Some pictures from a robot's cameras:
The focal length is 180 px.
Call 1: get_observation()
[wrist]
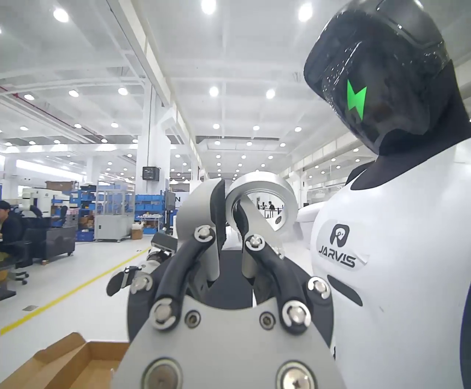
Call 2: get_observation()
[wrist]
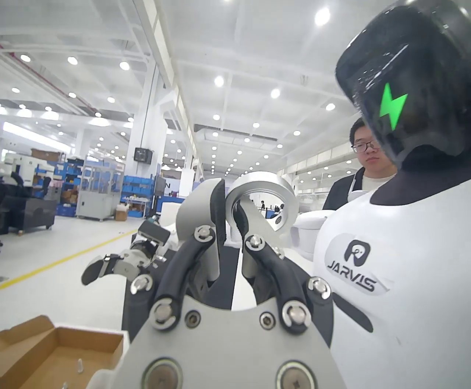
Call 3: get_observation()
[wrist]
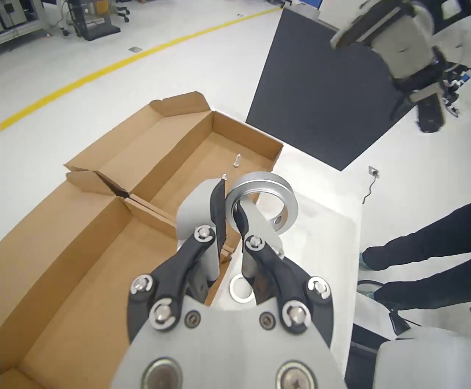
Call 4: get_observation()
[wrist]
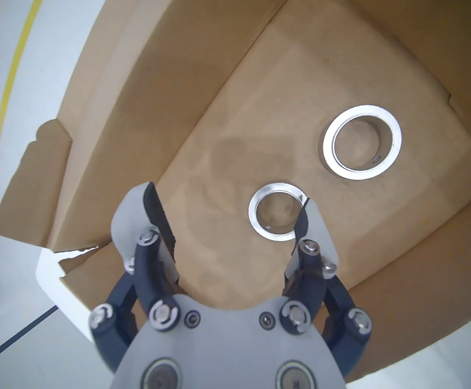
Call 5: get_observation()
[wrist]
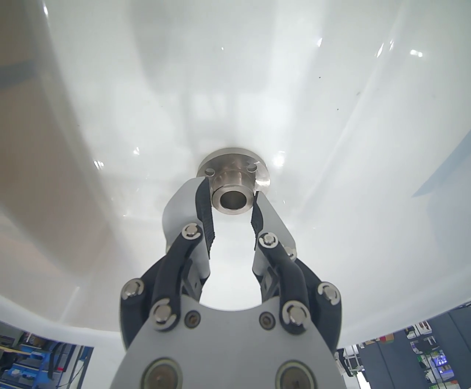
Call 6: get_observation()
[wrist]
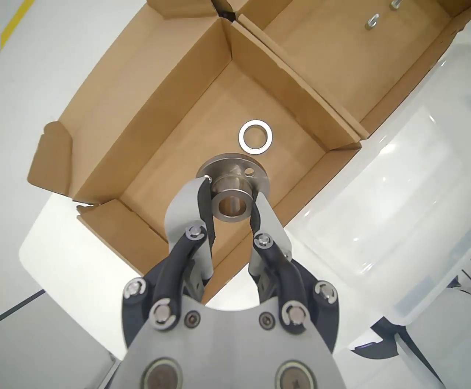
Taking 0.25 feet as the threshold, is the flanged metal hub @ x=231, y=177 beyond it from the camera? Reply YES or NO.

YES

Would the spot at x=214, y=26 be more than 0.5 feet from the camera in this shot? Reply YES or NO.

YES

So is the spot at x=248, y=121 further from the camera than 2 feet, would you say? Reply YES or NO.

NO

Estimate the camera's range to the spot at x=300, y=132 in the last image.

0.9 feet

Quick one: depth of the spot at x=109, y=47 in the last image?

1.1 feet

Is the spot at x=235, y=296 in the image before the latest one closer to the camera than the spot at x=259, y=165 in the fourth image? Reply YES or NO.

NO

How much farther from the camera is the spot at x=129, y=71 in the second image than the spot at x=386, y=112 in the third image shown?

15.9 feet

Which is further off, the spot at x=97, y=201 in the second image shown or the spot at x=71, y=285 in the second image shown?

The spot at x=97, y=201 in the second image shown

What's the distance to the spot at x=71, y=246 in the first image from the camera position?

13.3 feet

